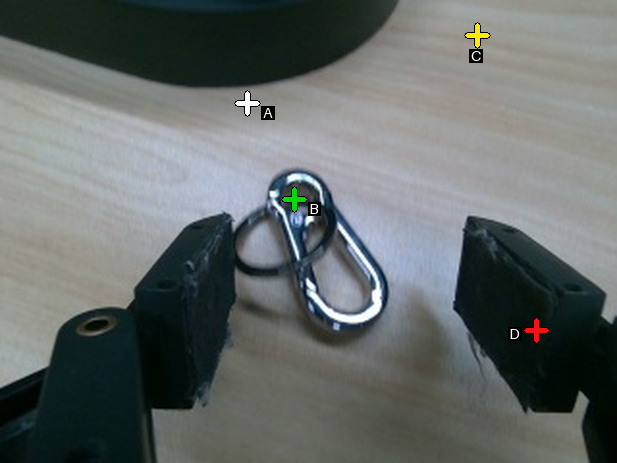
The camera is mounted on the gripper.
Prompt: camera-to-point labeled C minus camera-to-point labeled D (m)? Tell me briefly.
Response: Around 0.091 meters deeper.

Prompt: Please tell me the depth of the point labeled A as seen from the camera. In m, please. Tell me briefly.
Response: The depth is 0.140 meters.

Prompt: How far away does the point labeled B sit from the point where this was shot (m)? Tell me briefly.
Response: Roughly 0.124 meters from the viewpoint.

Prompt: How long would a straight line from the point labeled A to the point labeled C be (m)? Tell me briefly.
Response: Just about 0.093 meters.

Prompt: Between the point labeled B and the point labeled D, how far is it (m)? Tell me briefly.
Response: About 0.074 meters, straight-line.

